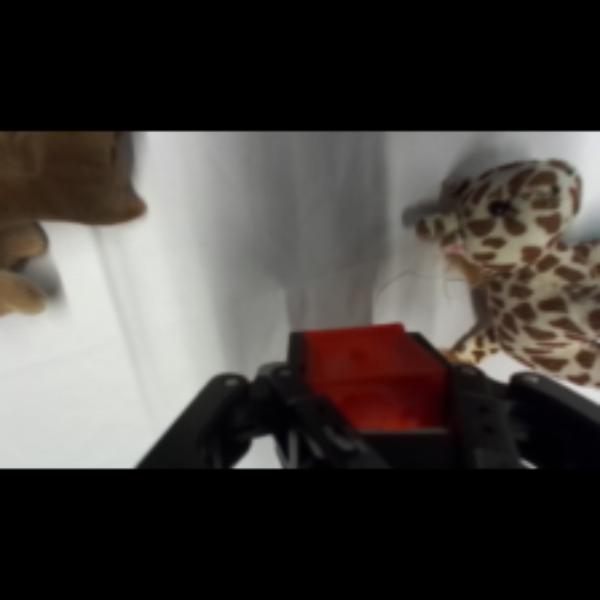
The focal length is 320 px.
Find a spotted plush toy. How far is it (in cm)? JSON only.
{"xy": [507, 223], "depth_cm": 16.3}
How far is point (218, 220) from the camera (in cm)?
20.8
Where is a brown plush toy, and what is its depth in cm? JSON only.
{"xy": [81, 178], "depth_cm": 16.4}
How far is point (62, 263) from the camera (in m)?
0.215
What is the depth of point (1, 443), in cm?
26.1
